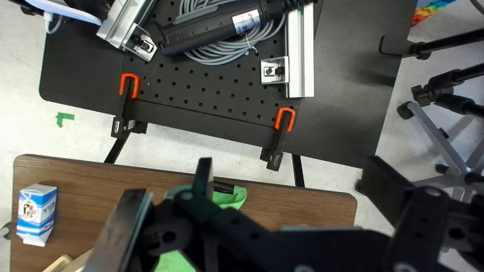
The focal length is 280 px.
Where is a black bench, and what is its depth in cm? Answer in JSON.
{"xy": [348, 87], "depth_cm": 47.9}
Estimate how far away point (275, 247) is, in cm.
7.6
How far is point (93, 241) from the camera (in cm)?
50.8
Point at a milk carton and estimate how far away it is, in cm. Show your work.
Location: (37, 214)
Opposite edges: (32, 244), (39, 184)
Size in the image = √((39 - 32)² + (244 - 184)²) = 60 px
True size ≈ 10.4 cm
Distance from the camera = focal length × true size / size in the image = 280 × 10.4 / 60 = 48.5 cm
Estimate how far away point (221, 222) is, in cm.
8.9
